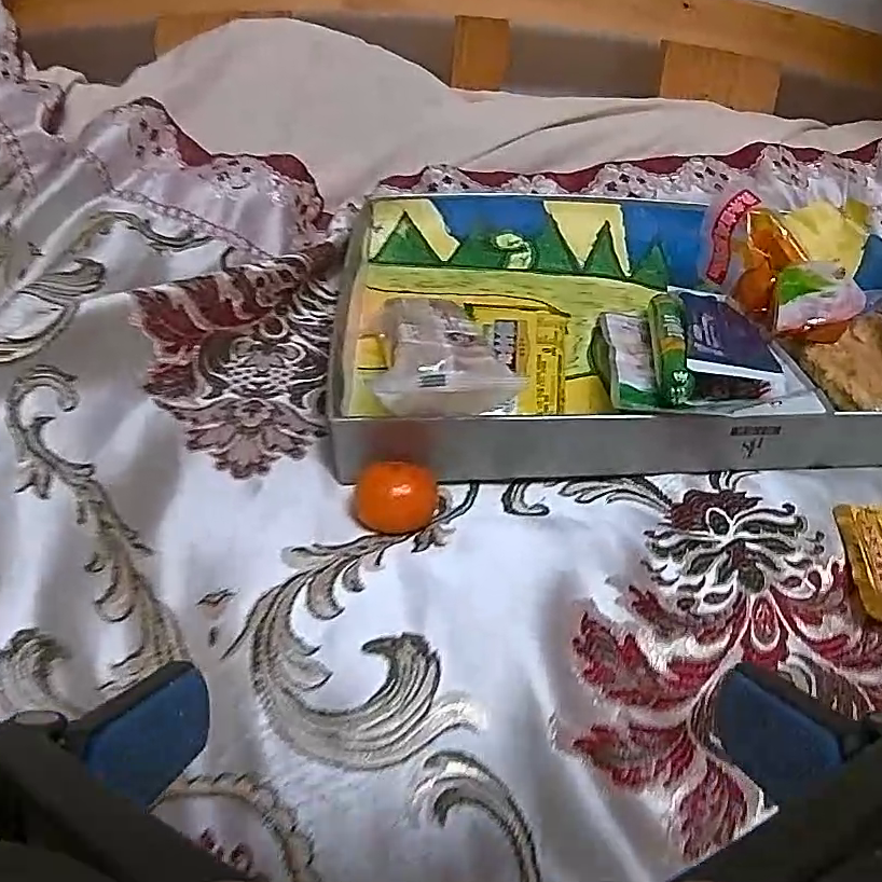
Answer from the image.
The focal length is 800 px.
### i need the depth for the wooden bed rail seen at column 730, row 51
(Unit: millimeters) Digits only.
630

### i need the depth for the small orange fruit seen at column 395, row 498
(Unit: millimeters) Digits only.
316

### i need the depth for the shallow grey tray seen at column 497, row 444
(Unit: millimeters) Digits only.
332

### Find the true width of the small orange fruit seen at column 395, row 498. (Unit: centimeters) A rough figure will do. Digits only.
3

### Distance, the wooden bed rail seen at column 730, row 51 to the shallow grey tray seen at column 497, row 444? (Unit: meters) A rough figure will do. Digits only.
0.53

